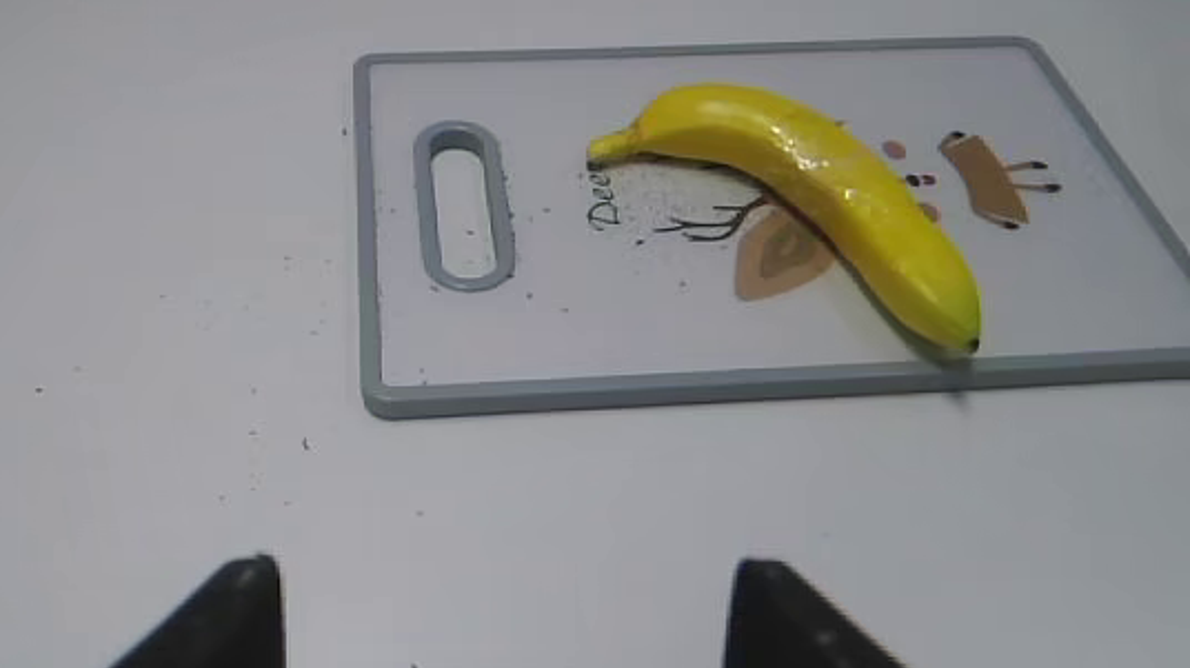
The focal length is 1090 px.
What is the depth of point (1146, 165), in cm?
52.6
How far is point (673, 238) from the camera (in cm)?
47.7
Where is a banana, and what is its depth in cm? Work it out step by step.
Pixel: (762, 134)
Opposite edges: (647, 108), (975, 282)
Span in the image = √((975 - 647)² + (282 - 108)²) = 371 px
Physical span ≈ 16.0 cm
Distance = focal length · physical span / span in the image = 1090 · 16.0 / 371 = 47.0 cm
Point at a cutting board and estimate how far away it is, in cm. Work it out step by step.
Pixel: (649, 282)
Opposite edges: (361, 236), (1159, 214)
Span in the image = √((1159 - 361)² + (236 - 214)²) = 798 px
Physical span ≈ 36.0 cm
Distance = focal length · physical span / span in the image = 1090 · 36.0 / 798 = 49.2 cm
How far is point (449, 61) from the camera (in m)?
0.555
